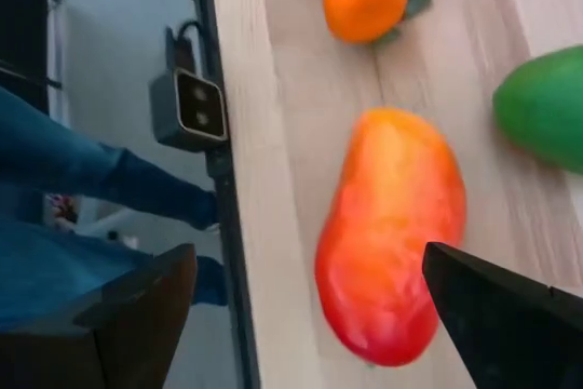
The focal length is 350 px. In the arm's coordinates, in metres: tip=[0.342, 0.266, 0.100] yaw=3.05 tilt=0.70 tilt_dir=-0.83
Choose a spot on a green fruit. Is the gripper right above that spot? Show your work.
Green fruit: pixel (556, 101)
Where the gripper would land: (357, 248)
Error right in the picture: about 0.072 m
Error up in the picture: about 0.057 m
Picture right, in the arm's axes = (cos(yaw), sin(yaw)) = (cos(3.05), sin(3.05)) = (-0.996, 0.091)
Picture up, in the arm's axes = (-sin(yaw), cos(yaw)) = (-0.091, -0.996)
Move = error right * picture right + error up * picture up = 0.072 * (-0.996, 0.091) + 0.057 * (-0.091, -0.996) = (-0.077, -0.050) m
Target = tip + move = (0.342, 0.266) + (-0.077, -0.050) = (0.265, 0.216) m
Distance to move = sqrt((-0.077)^2 + (-0.050)^2) = 0.092 m
Lined up (within 0.02 m)? 0.092 >= 0.02, so no
